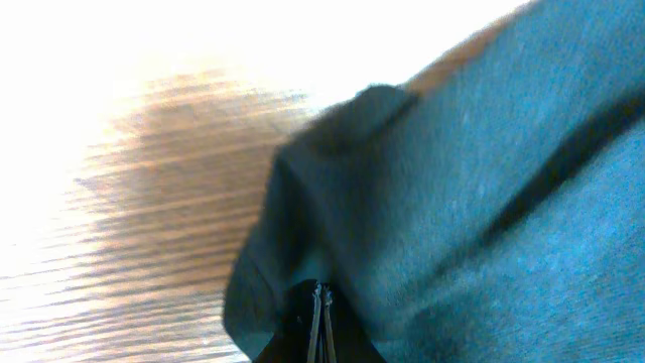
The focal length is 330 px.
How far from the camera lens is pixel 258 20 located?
98 millimetres

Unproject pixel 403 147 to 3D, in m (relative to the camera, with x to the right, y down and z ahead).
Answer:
(0.026, -0.011, 0.105)

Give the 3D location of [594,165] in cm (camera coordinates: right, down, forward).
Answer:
(9.2, -0.6, 11.0)

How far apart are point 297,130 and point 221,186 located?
0.030 meters

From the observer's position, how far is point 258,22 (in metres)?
0.098

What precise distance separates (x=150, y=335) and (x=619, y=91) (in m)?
0.174

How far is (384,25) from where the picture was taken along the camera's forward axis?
10.0cm

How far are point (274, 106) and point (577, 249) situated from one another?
11.6 cm

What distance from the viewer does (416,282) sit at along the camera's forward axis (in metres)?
0.111

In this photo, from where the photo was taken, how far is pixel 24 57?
0.317 ft

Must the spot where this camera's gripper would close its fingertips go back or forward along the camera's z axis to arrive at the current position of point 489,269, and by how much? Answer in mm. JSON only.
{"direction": "forward", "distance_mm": 18}

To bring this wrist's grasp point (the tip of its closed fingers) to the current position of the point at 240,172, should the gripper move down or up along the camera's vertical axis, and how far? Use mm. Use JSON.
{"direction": "up", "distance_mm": 37}

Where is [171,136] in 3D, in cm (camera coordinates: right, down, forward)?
(-4.7, -1.4, 10.0)

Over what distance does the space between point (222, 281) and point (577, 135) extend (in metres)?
0.128

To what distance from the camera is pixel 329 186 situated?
0.105 m

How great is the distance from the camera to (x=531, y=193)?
11.2 centimetres

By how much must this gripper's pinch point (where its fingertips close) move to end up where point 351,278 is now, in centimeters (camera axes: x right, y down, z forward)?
(1.0, -0.2, 1.2)

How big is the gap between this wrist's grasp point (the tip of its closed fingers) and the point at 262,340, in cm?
2.7

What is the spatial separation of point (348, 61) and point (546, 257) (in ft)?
0.317

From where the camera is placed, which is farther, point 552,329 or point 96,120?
point 552,329

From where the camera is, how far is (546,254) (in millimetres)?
114

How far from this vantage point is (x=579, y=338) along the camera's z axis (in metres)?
0.120
